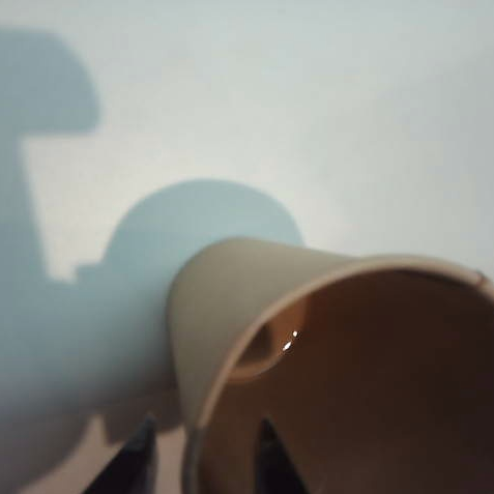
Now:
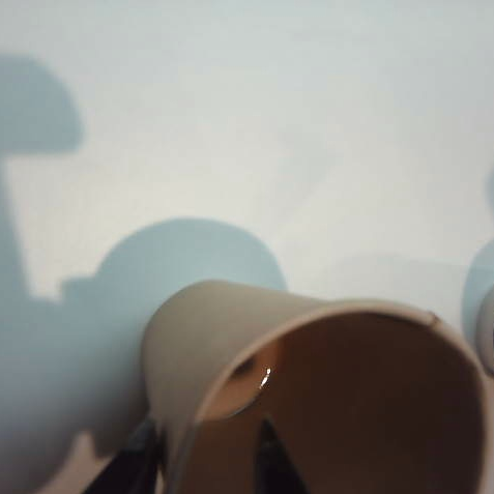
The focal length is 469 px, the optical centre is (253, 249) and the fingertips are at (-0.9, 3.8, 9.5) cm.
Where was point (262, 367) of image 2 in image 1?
[288, 327]
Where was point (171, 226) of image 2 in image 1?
[186, 188]
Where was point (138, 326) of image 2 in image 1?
[162, 286]
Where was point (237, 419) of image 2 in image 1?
[262, 381]
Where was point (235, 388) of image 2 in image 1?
[260, 348]
